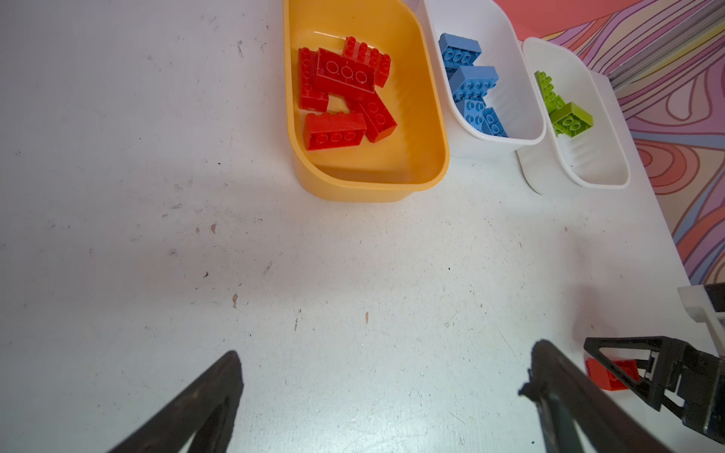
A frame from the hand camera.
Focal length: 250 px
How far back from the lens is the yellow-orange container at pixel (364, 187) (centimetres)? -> Maybe 21.9 centimetres.
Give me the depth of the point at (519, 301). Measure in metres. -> 0.327 metres.
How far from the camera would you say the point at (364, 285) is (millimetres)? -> Close to 263 millimetres.
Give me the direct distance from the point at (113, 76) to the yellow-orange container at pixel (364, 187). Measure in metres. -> About 0.257 metres.
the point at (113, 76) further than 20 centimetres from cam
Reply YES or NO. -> YES
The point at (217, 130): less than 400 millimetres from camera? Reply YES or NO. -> YES
